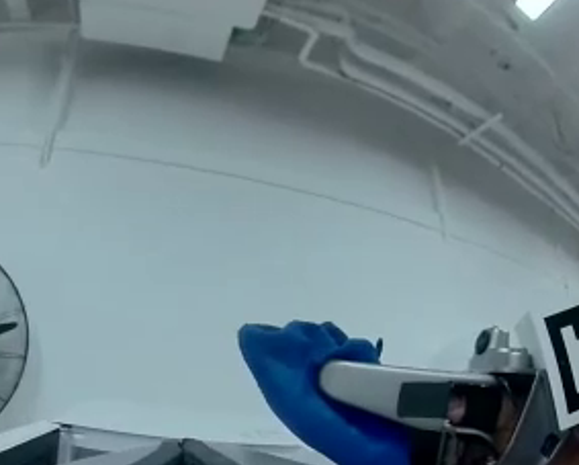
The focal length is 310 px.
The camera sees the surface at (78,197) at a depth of 50.3 in.
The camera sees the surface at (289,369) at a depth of 7.8 in.
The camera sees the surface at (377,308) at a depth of 72.3 in.
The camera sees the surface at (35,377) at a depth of 34.4 in.
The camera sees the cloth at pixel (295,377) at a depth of 7.7 in.
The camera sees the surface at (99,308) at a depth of 44.4 in.
